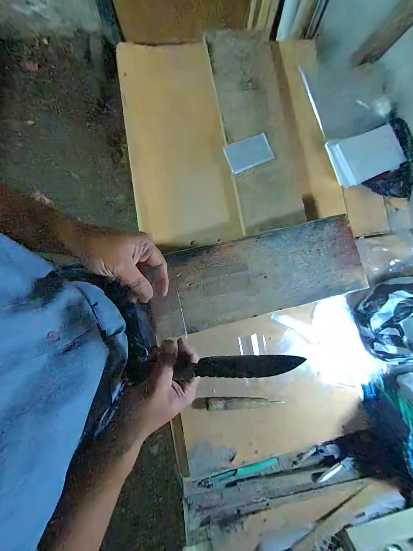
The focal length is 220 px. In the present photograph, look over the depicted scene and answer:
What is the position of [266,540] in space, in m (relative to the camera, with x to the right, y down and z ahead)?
(0.125, 0.556, 0.466)

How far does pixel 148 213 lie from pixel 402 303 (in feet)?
2.211

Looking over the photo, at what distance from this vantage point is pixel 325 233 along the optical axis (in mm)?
501

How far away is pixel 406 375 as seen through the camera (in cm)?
52.8

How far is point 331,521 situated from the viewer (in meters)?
0.479

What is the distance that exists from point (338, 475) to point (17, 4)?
921 millimetres

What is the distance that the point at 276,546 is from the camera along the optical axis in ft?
1.515

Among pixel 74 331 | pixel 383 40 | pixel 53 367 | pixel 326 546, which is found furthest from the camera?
pixel 383 40

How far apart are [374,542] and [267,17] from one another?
1766mm

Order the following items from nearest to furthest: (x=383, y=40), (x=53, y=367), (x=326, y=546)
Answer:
1. (x=53, y=367)
2. (x=326, y=546)
3. (x=383, y=40)

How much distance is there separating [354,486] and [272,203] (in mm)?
680

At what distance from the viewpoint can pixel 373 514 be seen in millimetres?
477

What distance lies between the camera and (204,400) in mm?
489

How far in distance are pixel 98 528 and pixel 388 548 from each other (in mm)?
557

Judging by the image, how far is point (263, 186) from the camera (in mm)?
537

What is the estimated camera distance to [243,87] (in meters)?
0.536

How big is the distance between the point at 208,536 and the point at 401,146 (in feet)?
3.338

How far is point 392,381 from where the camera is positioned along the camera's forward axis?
53.2 centimetres

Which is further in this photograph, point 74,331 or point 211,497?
point 211,497

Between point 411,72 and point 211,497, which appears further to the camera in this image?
point 411,72

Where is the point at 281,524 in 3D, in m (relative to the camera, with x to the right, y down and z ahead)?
(0.157, 0.523, 0.466)

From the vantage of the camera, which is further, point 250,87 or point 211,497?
point 250,87

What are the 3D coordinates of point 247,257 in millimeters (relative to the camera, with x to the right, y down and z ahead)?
(91, -40, 488)
